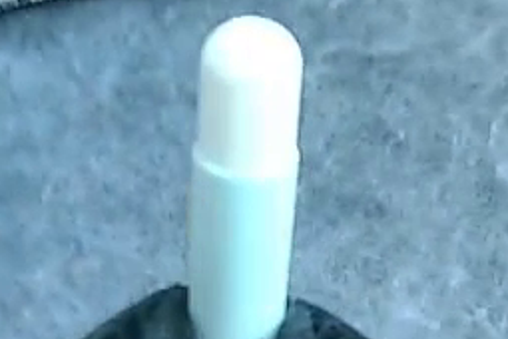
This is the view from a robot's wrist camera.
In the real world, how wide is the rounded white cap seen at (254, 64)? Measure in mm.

11 mm

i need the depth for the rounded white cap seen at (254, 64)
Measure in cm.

9.9 cm

